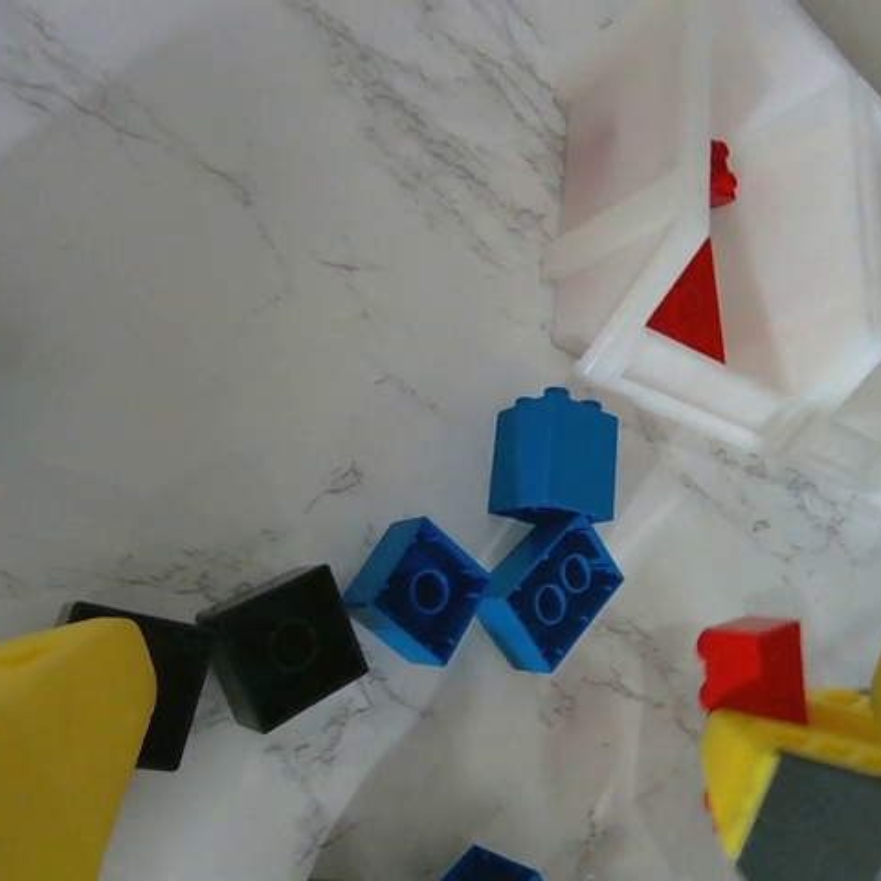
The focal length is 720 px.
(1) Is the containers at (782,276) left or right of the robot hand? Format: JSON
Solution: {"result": "right"}
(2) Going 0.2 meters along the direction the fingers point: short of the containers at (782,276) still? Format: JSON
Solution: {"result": true}
